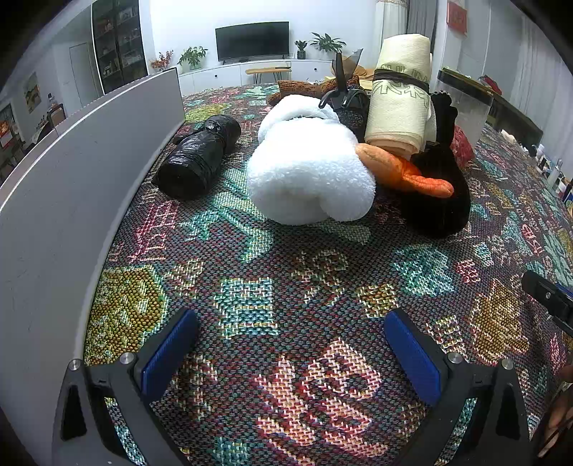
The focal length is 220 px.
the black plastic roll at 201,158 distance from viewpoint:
16.2 cm.
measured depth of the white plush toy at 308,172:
10.2 cm.
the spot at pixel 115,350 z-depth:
9.8 cm.
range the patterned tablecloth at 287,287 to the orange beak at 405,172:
10.2 cm.
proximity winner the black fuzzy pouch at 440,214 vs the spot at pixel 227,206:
The black fuzzy pouch at 440,214.
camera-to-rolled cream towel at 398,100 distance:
10.9 cm.
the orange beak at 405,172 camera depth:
11.9 cm.
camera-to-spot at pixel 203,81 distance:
205.9 cm.
